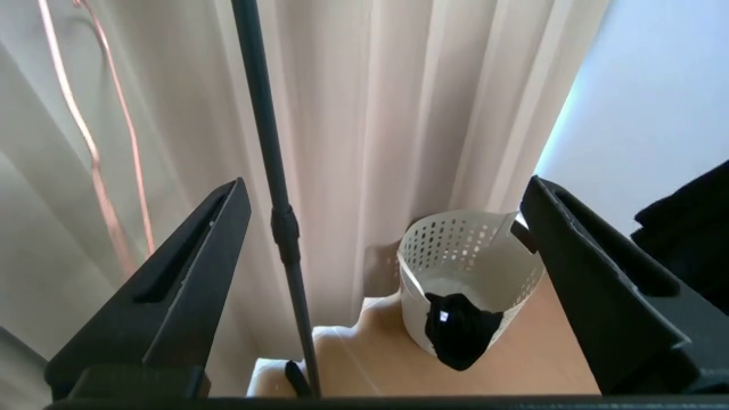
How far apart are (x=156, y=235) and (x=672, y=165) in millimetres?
1236

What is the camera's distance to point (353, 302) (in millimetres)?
1138

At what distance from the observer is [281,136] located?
685mm

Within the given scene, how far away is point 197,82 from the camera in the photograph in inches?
19.65

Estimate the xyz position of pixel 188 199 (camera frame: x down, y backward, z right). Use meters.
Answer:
(-0.008, -0.651, -0.299)

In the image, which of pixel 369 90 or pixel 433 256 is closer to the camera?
pixel 369 90

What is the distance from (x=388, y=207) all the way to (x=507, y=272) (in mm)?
504

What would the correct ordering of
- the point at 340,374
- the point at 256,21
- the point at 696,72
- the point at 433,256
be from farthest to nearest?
the point at 433,256
the point at 340,374
the point at 696,72
the point at 256,21

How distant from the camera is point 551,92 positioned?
1090 millimetres

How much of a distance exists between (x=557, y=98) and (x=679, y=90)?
0.928ft

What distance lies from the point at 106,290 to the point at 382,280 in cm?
79.7

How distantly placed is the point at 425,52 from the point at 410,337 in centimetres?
90.4

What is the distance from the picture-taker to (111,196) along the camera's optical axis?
505mm

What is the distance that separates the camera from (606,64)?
1.02 metres

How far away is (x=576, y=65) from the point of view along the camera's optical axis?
1.05m

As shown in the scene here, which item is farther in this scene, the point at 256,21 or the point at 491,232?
the point at 491,232

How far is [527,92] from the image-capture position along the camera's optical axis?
100.9 centimetres

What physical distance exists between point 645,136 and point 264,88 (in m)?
1.10

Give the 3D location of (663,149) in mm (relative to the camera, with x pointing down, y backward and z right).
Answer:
(-147, -989, 815)

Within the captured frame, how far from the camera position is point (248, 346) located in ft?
3.43

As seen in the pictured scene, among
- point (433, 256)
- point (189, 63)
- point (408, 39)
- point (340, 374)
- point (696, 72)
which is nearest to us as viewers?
point (189, 63)

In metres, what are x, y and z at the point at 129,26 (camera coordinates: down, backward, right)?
(-0.210, -0.439, -0.272)
